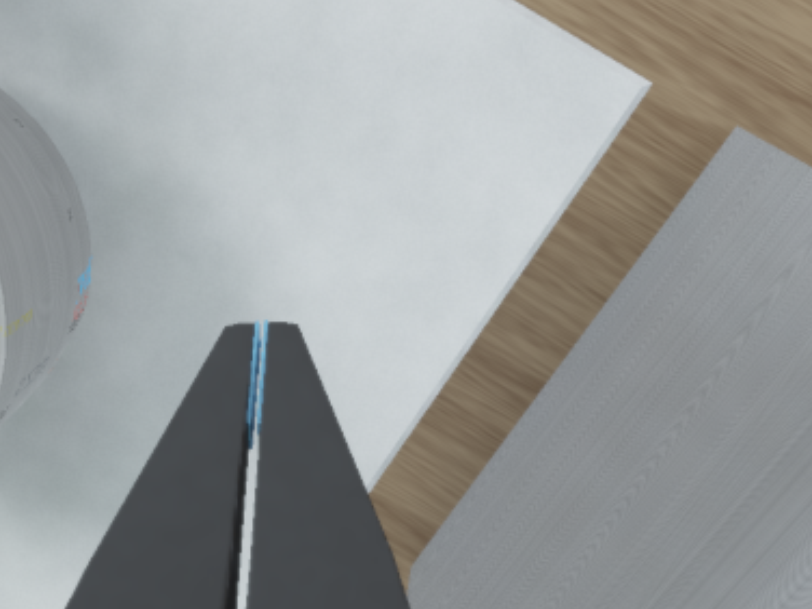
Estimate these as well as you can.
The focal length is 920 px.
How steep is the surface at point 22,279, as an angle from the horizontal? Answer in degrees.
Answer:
Around 89 deg.
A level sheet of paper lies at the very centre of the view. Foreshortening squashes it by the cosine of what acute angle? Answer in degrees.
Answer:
Around 19 deg.
